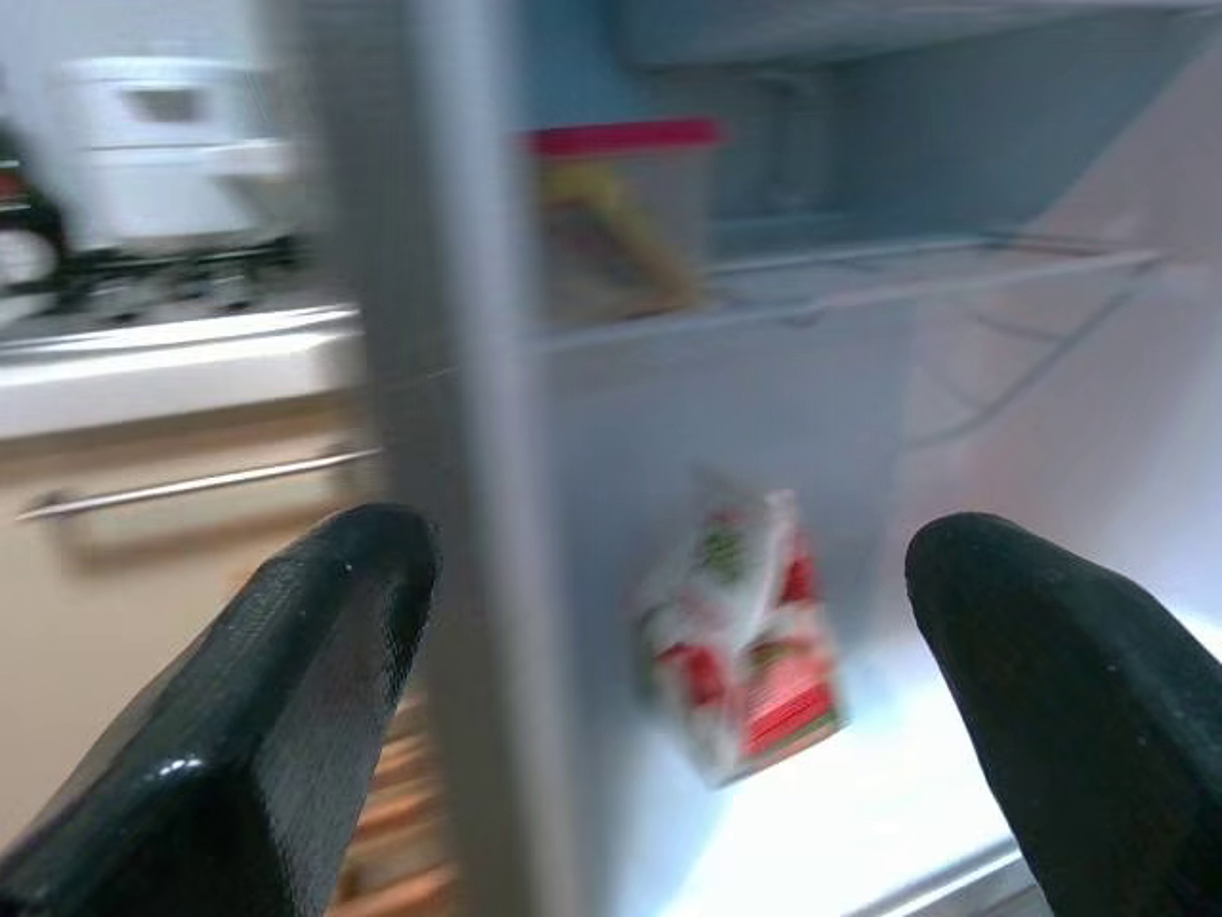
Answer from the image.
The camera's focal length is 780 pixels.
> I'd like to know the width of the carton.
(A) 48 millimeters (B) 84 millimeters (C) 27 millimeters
B
